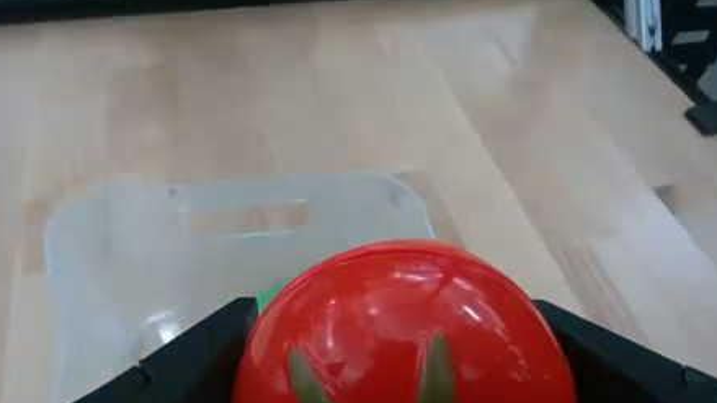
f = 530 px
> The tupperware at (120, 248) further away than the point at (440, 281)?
yes
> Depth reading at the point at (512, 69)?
41.1 cm
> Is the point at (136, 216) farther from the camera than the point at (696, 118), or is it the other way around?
the point at (696, 118)
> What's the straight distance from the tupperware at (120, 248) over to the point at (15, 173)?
8.6 cm
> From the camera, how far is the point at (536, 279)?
28.6 cm
